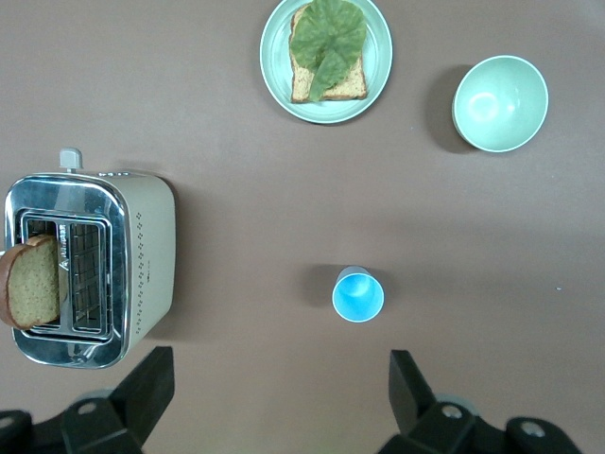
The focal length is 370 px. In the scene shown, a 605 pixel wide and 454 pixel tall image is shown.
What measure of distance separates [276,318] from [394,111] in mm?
399

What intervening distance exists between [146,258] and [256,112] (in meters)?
0.28

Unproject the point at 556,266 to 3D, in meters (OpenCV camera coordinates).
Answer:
(0.428, 0.060, 0.620)

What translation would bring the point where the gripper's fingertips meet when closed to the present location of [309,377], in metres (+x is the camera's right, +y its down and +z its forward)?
(0.018, 0.204, 0.498)

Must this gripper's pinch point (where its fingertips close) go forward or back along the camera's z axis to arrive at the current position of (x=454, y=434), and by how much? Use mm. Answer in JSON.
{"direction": "back", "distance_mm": 67}

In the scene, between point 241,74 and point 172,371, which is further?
point 241,74

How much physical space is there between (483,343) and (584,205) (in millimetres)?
287

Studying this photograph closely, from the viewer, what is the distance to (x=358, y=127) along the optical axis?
0.59 m

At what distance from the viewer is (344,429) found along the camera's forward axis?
26.77 inches

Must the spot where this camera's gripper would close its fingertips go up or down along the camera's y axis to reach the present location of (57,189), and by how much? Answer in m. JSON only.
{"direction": "up", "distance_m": 0.112}

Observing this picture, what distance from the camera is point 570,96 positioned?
0.57m

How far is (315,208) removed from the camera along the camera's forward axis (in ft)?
2.00

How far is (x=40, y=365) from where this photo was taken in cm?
66.5

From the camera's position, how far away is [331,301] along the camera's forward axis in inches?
25.09

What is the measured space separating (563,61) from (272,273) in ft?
1.88

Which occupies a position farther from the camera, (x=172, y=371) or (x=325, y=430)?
(x=325, y=430)

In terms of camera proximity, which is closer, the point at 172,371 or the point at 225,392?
the point at 172,371

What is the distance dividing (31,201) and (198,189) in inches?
9.04

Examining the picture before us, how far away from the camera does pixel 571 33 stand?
557mm

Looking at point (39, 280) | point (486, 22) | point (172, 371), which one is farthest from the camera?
point (486, 22)

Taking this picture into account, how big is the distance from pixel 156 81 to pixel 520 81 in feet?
1.83

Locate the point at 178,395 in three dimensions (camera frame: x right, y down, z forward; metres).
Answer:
(-0.235, 0.304, 0.673)

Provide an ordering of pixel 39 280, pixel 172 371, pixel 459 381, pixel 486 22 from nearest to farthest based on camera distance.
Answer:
1. pixel 172 371
2. pixel 39 280
3. pixel 486 22
4. pixel 459 381

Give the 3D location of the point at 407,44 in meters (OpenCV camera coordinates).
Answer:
(0.159, -0.288, 0.563)

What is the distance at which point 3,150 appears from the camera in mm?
599

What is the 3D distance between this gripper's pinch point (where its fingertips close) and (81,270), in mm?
404

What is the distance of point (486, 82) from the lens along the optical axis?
0.55m
